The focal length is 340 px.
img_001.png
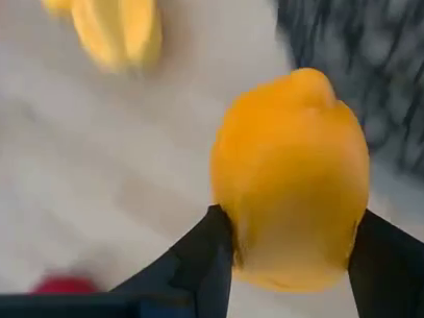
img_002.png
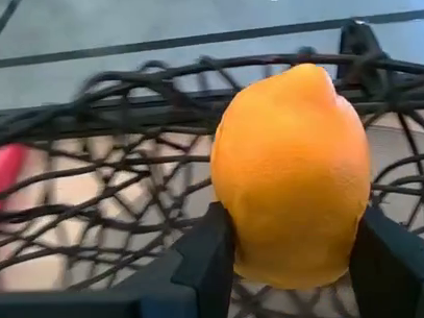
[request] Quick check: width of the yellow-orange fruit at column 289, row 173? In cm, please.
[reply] 4.4
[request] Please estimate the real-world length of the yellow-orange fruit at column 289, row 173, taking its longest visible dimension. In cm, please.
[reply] 6.4
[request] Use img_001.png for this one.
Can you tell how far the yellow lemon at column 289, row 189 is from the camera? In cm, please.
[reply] 8.4
